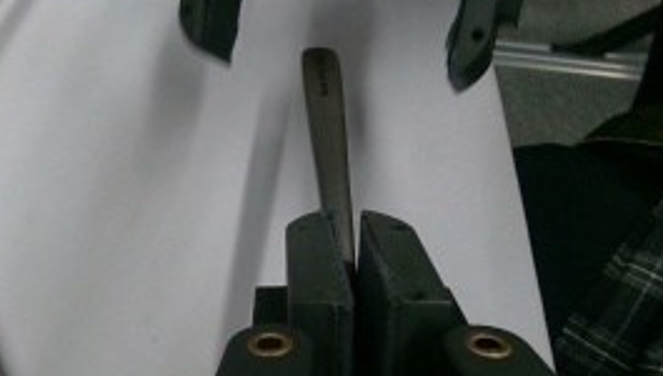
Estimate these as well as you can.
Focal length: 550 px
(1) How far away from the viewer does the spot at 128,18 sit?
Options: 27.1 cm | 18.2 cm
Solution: 27.1 cm
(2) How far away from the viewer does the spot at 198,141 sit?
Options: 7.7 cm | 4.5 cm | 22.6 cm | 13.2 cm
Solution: 22.6 cm
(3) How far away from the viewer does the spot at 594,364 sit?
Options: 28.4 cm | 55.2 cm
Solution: 28.4 cm
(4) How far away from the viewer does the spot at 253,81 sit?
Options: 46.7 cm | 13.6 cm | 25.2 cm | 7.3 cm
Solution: 25.2 cm
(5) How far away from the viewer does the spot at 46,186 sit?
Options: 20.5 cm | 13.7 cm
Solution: 20.5 cm
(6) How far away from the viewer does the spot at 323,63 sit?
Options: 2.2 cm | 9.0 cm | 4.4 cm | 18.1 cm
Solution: 18.1 cm
